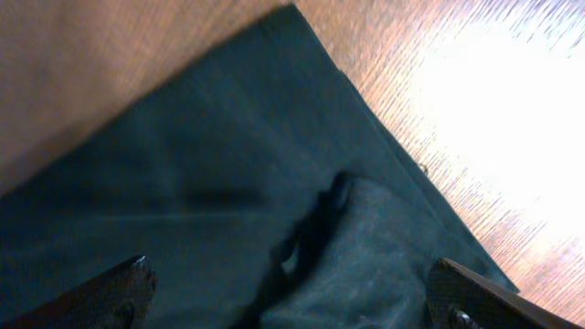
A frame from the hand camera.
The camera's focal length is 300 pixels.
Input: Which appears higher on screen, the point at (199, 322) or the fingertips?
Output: the fingertips
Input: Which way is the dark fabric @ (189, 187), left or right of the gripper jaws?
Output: left
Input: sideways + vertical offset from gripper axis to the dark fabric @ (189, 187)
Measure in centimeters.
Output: left: 6.4 centimeters; down: 2.1 centimeters
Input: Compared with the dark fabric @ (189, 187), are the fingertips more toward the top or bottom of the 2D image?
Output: bottom
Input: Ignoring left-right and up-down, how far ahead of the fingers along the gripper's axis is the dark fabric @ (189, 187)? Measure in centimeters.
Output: approximately 9.3 centimeters
